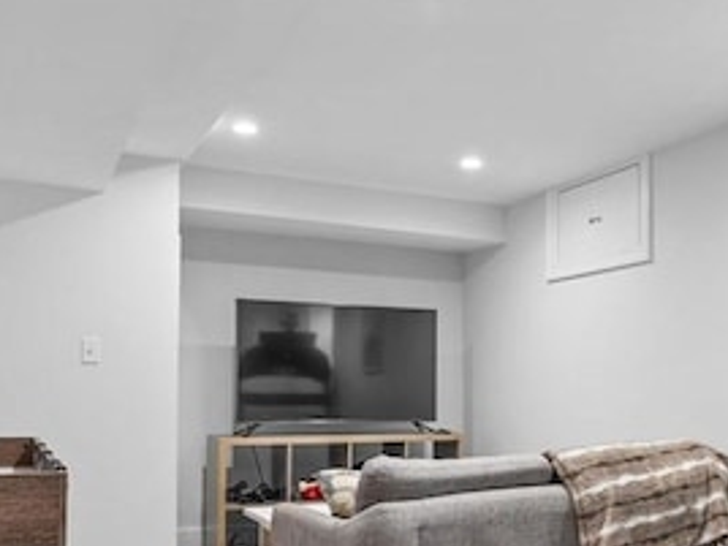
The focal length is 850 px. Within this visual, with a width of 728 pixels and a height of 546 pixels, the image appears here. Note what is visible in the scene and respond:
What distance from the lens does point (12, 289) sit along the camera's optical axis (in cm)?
428

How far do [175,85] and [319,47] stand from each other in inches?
22.5

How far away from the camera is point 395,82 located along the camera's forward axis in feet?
12.1

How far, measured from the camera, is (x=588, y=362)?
4.73 meters

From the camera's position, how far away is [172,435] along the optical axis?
4.37m

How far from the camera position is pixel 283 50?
3439 millimetres

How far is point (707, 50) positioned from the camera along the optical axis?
314 cm

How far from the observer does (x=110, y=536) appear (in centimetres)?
420

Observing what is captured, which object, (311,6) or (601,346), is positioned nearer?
(311,6)

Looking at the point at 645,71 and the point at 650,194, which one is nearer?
the point at 645,71

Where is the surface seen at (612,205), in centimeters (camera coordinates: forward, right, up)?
(462, 138, 37)

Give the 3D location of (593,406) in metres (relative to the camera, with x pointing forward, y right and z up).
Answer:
(4.64, 1.31, -0.75)

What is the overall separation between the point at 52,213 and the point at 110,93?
1.60 metres

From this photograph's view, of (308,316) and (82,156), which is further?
(308,316)

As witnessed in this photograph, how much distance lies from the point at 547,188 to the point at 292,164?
1536 mm

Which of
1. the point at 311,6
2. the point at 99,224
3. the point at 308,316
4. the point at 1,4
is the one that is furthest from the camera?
the point at 308,316

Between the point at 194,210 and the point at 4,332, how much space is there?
1.29 meters

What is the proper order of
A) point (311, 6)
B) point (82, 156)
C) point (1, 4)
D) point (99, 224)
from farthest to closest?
point (99, 224) > point (82, 156) > point (311, 6) > point (1, 4)

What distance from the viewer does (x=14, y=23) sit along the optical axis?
238cm

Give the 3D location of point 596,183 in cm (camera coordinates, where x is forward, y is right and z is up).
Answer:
(479, 133, 50)

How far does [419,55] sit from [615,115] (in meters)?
1.06

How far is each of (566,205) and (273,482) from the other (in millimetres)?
2558

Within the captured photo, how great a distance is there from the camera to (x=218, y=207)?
511cm
